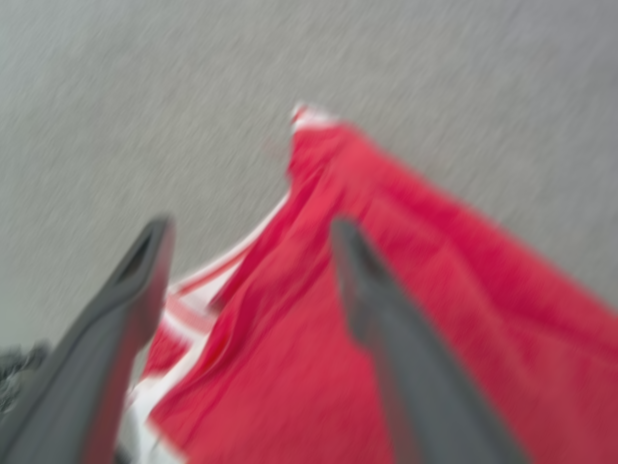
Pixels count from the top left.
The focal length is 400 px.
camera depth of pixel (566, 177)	0.184 m
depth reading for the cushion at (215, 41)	0.239 m
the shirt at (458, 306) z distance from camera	0.139 m
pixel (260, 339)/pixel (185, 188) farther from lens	pixel (185, 188)
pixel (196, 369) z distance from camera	0.155 m
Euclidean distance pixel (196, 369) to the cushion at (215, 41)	0.195 m
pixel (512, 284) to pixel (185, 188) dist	0.159 m
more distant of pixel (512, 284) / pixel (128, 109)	pixel (128, 109)
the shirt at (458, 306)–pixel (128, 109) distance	0.216 m
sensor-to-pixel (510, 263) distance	0.157 m
